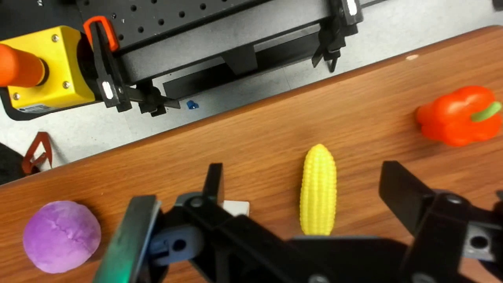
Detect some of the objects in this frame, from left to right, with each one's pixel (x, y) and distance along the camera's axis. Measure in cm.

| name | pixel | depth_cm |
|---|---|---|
| purple ball | [61, 236] | 26.2 |
| black clamp | [113, 91] | 30.4 |
| yellow corn cob | [318, 197] | 26.3 |
| black clamp | [347, 13] | 27.4 |
| red bell pepper | [467, 115] | 21.8 |

